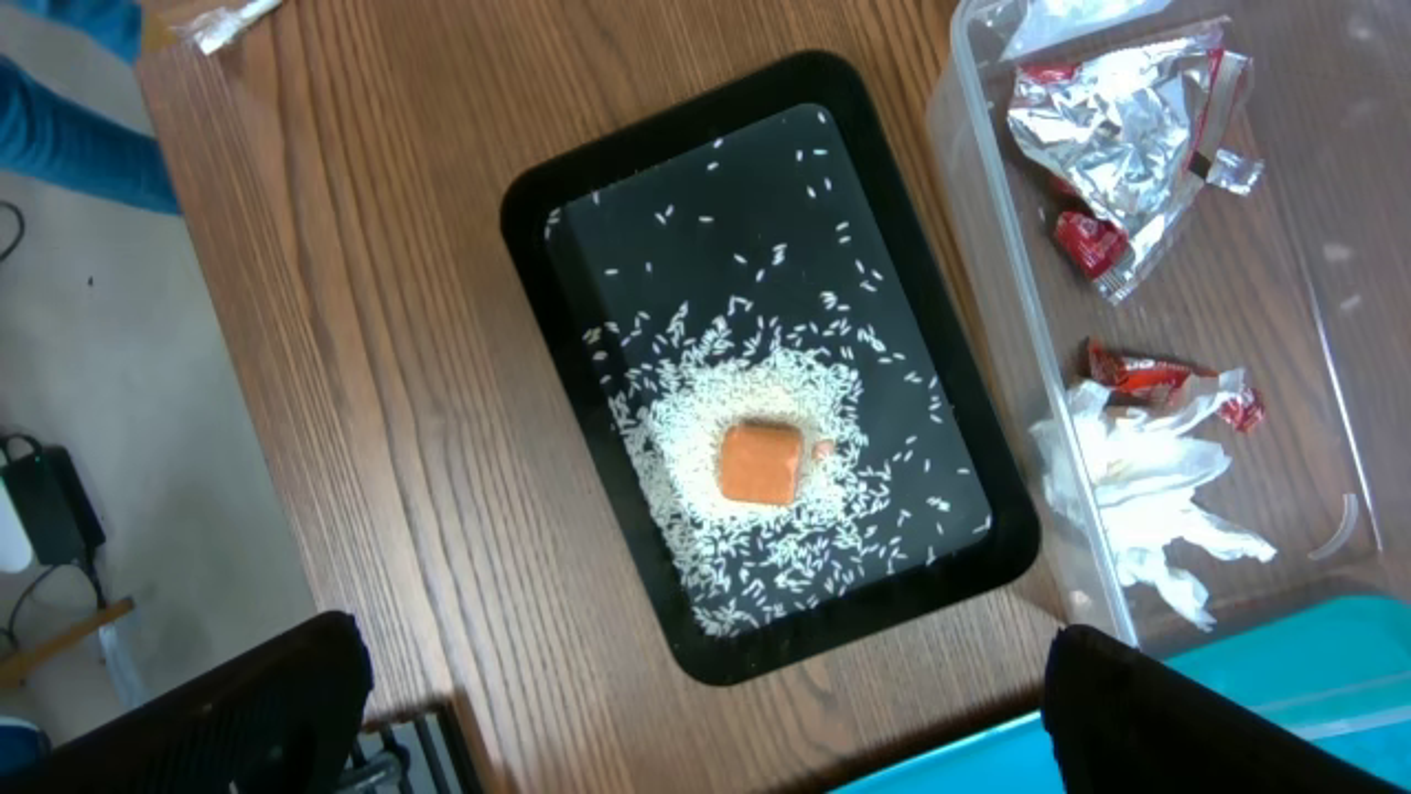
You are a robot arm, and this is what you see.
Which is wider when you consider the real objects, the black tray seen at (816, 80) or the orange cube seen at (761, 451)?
the black tray
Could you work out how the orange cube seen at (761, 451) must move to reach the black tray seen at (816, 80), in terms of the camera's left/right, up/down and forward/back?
right: 29 millimeters, then up: 189 millimeters, then forward: 11 millimeters
